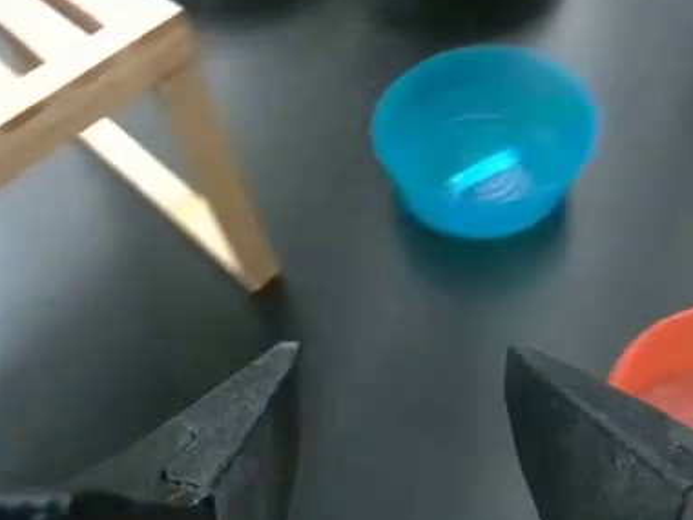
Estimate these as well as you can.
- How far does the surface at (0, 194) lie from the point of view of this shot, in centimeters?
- 40.9 cm
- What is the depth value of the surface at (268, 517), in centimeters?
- 8.1 cm
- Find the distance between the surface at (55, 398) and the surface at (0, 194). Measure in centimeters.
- 17.2 cm
